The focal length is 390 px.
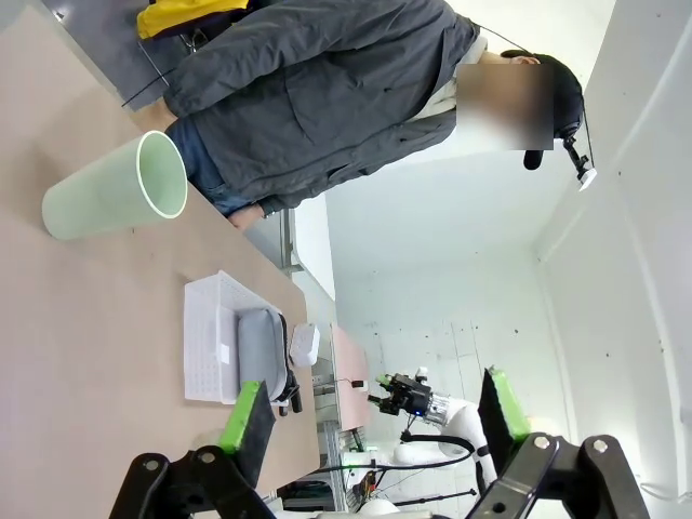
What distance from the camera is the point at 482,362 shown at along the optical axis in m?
3.52

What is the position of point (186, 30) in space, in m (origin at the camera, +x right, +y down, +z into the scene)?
(-0.912, -1.348, 1.689)

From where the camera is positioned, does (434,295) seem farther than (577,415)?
Yes

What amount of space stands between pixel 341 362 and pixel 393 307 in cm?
169.6

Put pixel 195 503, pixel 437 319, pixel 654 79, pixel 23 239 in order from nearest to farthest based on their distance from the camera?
pixel 195 503
pixel 23 239
pixel 654 79
pixel 437 319

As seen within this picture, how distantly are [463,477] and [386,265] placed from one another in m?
2.23

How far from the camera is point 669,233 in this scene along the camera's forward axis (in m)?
1.72

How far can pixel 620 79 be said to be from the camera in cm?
190.1

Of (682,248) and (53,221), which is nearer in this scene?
(53,221)

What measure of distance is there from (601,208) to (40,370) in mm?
3158

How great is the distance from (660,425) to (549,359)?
66.03 inches

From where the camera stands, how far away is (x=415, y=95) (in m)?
0.70

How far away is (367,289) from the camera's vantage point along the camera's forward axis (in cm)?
391.1

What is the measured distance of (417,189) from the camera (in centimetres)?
309.5

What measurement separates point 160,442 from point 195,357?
0.494 feet

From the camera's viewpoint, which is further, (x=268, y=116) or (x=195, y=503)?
(x=268, y=116)

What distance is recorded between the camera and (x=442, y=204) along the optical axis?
10.751 feet

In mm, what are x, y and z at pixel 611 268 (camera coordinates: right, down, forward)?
(1890, -74, 2445)

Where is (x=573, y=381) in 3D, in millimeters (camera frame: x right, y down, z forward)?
(2038, 952, 3156)

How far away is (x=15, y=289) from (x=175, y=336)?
303 millimetres

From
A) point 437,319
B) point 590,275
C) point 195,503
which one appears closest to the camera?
point 195,503

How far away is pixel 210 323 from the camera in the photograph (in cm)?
58.1

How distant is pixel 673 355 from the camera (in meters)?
1.72
